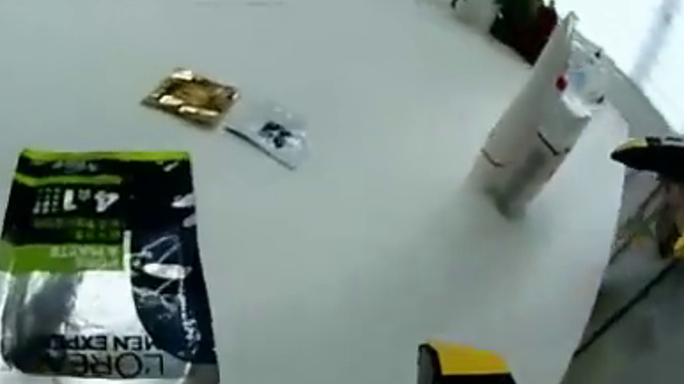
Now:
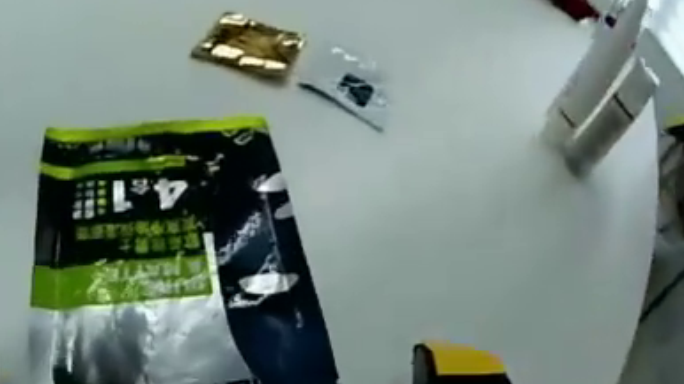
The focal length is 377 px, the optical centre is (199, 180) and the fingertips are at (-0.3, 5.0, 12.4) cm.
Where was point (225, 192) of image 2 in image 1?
[147, 204]
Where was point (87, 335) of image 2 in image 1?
[30, 292]
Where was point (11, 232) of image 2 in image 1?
out of view
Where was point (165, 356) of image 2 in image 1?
[82, 312]
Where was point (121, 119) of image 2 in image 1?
[80, 147]
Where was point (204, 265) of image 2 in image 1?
[121, 252]
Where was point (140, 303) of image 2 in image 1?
[70, 274]
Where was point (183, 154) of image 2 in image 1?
[121, 175]
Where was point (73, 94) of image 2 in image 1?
[43, 123]
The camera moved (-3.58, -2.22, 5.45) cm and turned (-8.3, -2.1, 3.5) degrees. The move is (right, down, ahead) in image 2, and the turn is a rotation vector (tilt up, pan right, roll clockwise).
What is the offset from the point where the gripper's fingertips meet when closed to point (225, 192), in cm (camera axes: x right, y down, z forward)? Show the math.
In image 1: (147, 204)
Lens distortion: small
Corrected for the turn = (147, 204) rotated by (8.3, 2.1, -3.5) degrees = (161, 152)
Parallax in x = 161 - 225 = -64 px
Pixels from centre = 161 - 199 = -38 px
Depth = (focal length × move right - pixels from centre × move ahead) / parallax = (377 × (-3.58) - (-38) × 5.45) / (-64) = (-1349.66 - (-207.1)) / (-64) = -1142.56 / (-64) = 17.9 cm
Right of the camera = (x - centre x) × depth / focal length = (225 - 199) × 17.9 / 377 = 1.2 cm
Down from the camera = (y - centre y) × depth / focal length = (192 - 180) × 17.9 / 377 = 0.6 cm
From the fingertips = (right, down, depth) - fingertips = (1.2, 0.6, 17.9) - (-0.3, 5.0, 12.4) = (1.5, -4.4, 5.5) cm
Is that point where the fingertips would close? no
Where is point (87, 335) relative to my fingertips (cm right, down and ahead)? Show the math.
In image 1: (30, 292)
Lens distortion: noticeable, but triangulation still works here
Corrected for the turn = (30, 292) rotated by (8.3, 2.1, -3.5) degrees = (57, 243)
Parallax in y = 243 - 335 = -92 px
Pixels from centre = 243 - 180 = 63 px
Depth = (focal length × move down - pixels from centre × move ahead) / parallax = (377 × (-2.22) - 63 × 5.45) / (-92) = (-836.94 - 343.35) / (-92) = -1180.29 / (-92) = 12.8 cm
Right of the camera ≈ -4.2 cm
Down from the camera ≈ 5.8 cm
From the fingertips = (right, down, depth) - fingertips = (-4.2, 5.8, 12.8) - (-0.3, 5.0, 12.4) = (-3.9, 0.8, 0.4) cm
Is that point where the fingertips would close? maybe
